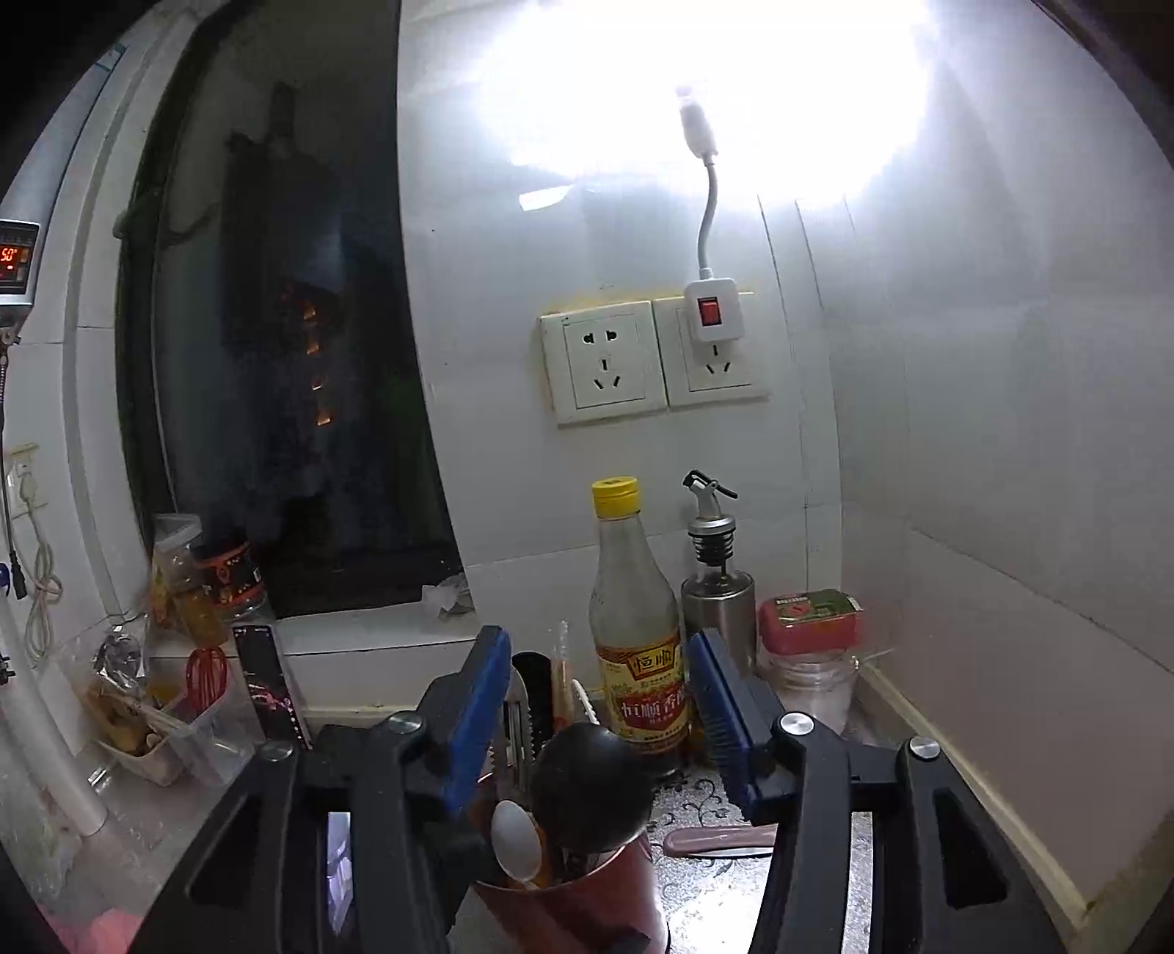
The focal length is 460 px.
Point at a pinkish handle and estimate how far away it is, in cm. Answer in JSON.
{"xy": [723, 841], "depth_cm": 25.3}
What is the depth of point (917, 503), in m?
0.26
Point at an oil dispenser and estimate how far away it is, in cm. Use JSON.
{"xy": [720, 588], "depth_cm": 31.8}
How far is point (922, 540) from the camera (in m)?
0.26
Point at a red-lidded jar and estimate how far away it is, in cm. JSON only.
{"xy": [808, 646], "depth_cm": 31.8}
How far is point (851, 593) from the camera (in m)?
0.37
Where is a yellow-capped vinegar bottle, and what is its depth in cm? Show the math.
Pixel: (639, 624)
Endpoints: (591, 632), (680, 622)
Size in the image = √((680 - 591)² + (632 - 622)²) = 90 px
Real size ≈ 6.5 cm
Distance = focal length × real size / size in the image = 460 × 6.5 / 90 = 33.2 cm
